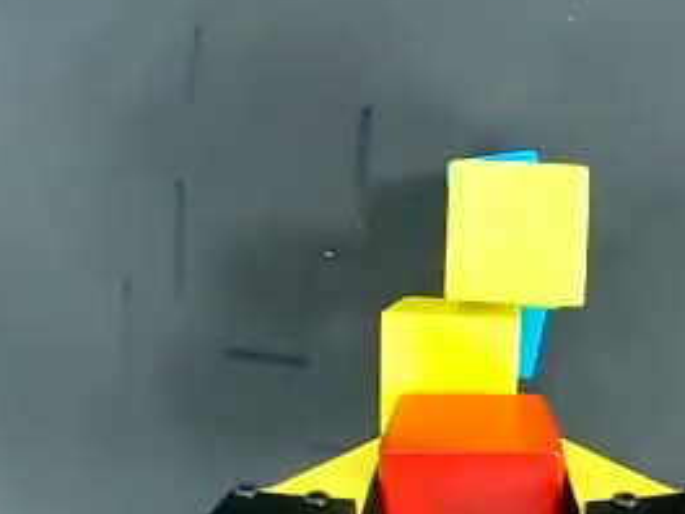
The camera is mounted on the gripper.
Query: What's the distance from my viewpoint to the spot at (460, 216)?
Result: Around 0.113 m.
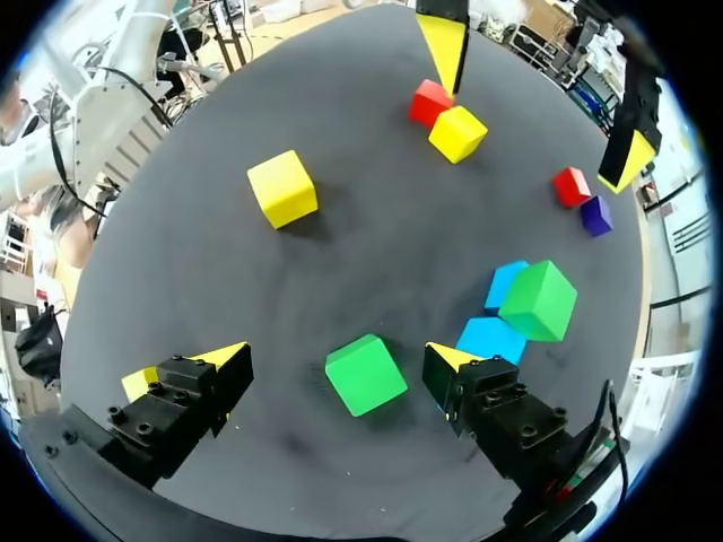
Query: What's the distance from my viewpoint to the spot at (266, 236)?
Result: Around 0.144 m.
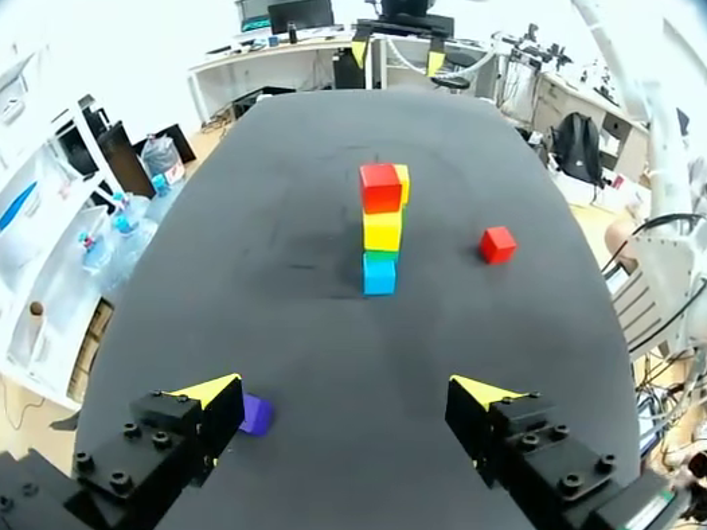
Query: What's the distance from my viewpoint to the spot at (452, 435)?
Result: Around 0.200 m.
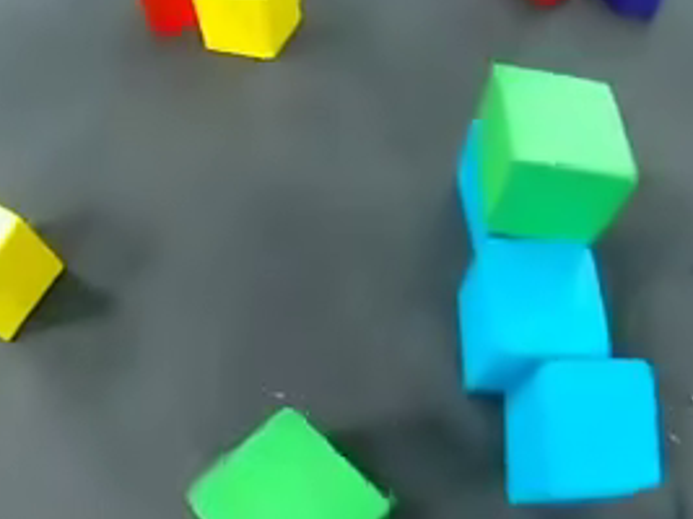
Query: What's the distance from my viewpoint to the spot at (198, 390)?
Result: Around 0.140 m.
